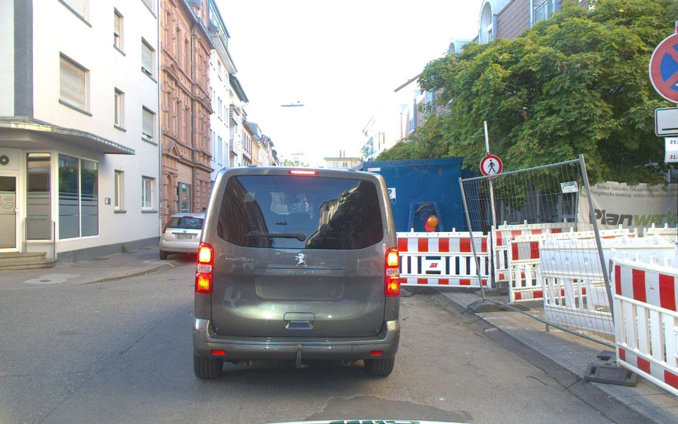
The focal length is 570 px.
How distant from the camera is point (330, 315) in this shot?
482cm

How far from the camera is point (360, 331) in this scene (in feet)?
15.5

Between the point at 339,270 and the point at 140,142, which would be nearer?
the point at 339,270

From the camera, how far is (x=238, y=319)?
473 centimetres

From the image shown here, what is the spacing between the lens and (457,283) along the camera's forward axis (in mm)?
10596

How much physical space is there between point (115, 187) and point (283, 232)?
17341mm

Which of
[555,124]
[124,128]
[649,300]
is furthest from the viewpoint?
[124,128]

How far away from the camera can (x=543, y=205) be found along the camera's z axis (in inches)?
1066

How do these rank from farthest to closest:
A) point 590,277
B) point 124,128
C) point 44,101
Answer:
point 124,128
point 44,101
point 590,277

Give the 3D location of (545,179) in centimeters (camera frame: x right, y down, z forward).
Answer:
(406, -55, 1150)

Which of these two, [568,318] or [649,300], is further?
[568,318]

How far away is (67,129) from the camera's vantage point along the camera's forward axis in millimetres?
16285

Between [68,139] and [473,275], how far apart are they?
11.5 meters

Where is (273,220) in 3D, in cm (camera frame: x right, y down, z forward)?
(-58, 9, 465)

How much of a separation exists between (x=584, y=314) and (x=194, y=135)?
3002 cm

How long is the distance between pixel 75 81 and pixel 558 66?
46.1 ft

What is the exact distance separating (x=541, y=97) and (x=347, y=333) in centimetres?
859

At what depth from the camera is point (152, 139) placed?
2577cm

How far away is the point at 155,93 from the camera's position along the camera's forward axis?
2580cm

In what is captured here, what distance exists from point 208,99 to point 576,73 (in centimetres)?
3126

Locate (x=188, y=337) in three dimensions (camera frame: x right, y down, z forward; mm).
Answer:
(-1887, 1482, 6883)

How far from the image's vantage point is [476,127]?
1174 cm

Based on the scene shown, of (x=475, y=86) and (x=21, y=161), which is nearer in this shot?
(x=475, y=86)
